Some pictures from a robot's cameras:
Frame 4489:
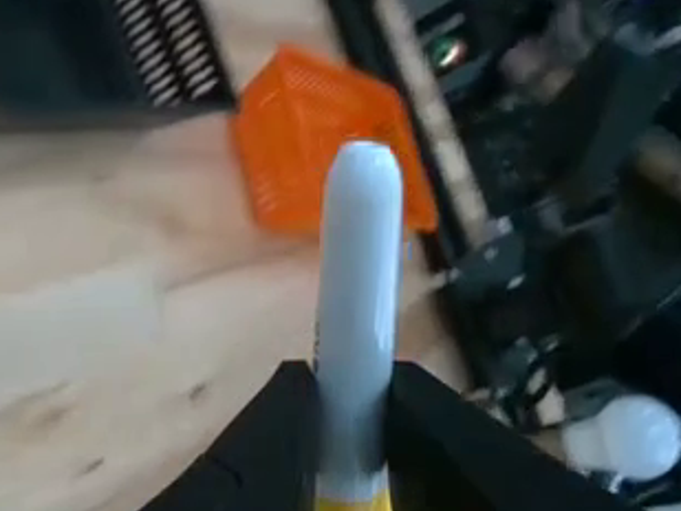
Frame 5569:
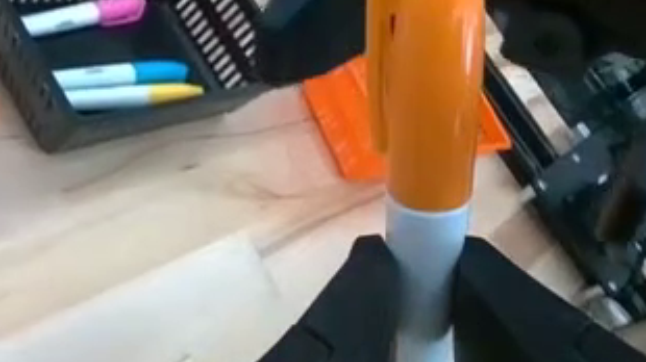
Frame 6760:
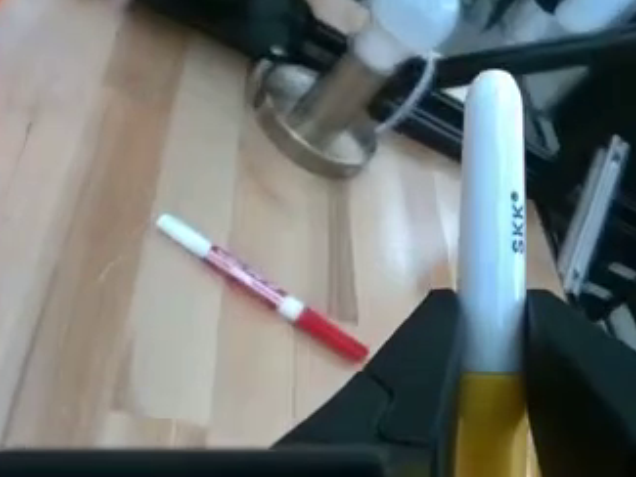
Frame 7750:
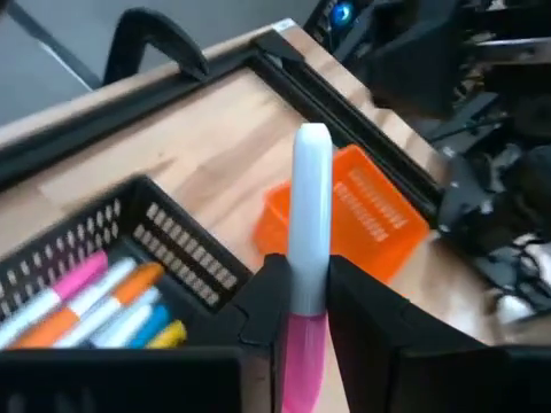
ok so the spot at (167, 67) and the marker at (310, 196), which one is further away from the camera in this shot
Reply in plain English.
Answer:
The spot at (167, 67) is farther.
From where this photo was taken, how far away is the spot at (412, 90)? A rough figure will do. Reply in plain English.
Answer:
The depth is 15 centimeters.
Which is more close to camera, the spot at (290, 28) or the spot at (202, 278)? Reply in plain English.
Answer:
The spot at (202, 278) is in front.
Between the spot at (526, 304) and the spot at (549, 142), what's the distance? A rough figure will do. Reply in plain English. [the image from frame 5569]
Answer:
approx 62 centimeters
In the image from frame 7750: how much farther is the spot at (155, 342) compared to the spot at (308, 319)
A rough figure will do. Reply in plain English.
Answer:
The spot at (155, 342) is farther by 13 centimeters.
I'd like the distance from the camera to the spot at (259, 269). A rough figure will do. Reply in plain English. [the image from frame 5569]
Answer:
About 38 centimeters.
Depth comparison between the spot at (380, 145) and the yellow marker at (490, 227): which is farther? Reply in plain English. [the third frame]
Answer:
The spot at (380, 145) is deeper.
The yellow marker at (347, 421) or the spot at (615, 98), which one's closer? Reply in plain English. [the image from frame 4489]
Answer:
the yellow marker at (347, 421)
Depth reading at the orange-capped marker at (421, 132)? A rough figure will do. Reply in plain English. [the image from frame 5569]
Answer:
Close to 9 centimeters.
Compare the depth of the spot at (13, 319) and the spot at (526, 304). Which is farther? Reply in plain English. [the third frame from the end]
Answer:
The spot at (13, 319) is more distant.
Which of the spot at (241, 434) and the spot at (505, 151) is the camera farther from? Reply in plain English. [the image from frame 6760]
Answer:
The spot at (241, 434), by depth.
